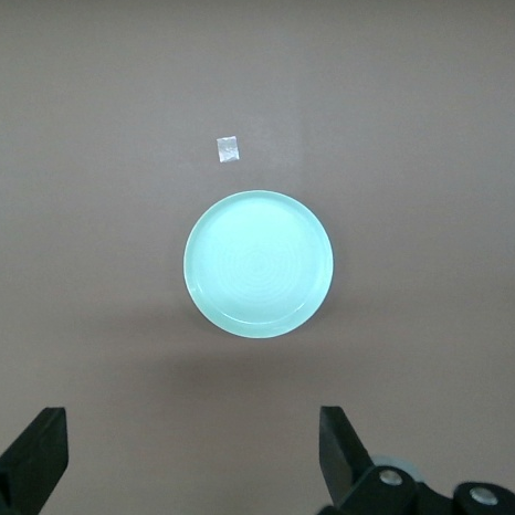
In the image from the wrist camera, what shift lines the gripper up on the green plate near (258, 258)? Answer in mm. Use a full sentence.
In the wrist camera view, aligning the jaws with the green plate near (258, 258) takes a move of 56 mm right and 25 mm up.
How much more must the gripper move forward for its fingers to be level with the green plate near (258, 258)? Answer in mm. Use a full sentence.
Ignoring sideways offset, the green plate near (258, 258) is ahead of the fingertips along the tool axis by 380 mm.
